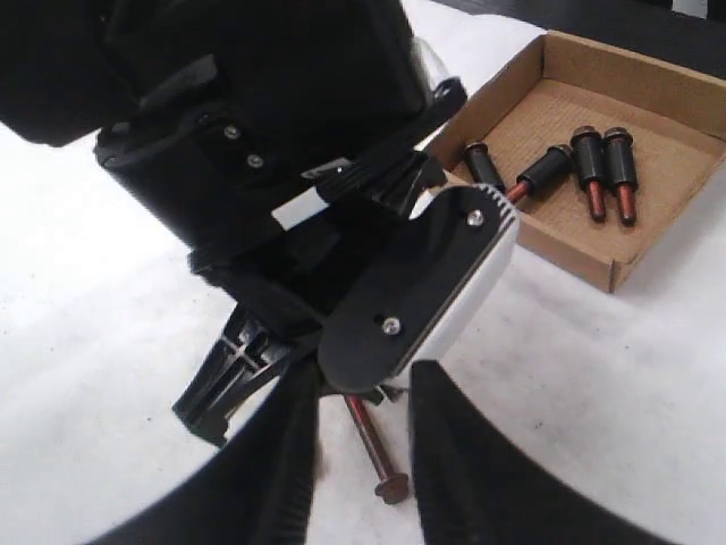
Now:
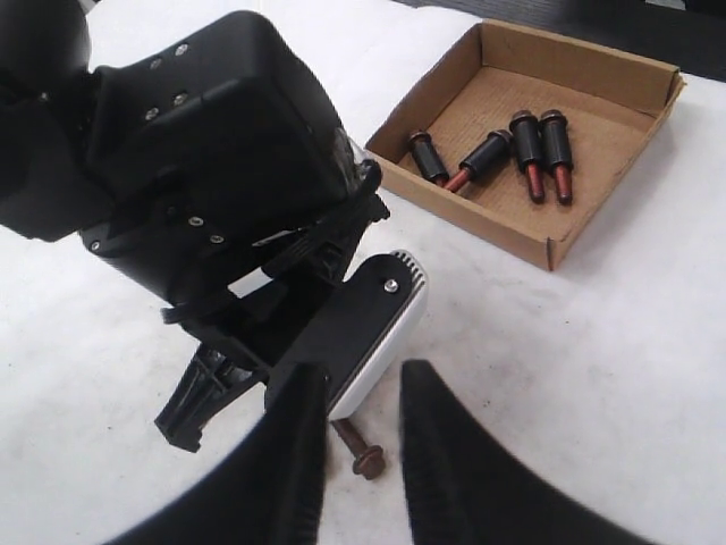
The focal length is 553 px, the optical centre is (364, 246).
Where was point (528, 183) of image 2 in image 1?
[588, 201]
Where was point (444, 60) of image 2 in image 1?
[506, 70]
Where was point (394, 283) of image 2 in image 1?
moved
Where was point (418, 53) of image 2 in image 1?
[475, 62]
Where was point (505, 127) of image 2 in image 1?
[566, 142]
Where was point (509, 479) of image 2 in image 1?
on the gripper
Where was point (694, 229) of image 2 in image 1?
out of view
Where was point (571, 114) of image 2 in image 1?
[635, 132]
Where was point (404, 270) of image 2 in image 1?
moved
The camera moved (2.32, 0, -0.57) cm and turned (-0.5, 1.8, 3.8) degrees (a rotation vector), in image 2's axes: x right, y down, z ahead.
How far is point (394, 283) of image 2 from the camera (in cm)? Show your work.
Same point in image 1: it moved, so can't triangulate
Depth ≈ 21.7 cm
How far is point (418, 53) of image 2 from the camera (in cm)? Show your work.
Same point in image 1: (475, 62)
Lens distortion: small
Without the rotation = (475, 62) rotated by (0.5, -1.8, -3.8) degrees = (445, 51)
Shift in x = 445 - 418 = 27 px
Pixels from centre = 445 - 364 = 81 px
Depth = (focal length × move right - pixels from centre × move ahead) / shift = (553 × 2.32 - 81 × (-0.57)) / 27 = (1282.96 - (-46.17)) / 27 = 1329.13 / 27 = 49.2 cm
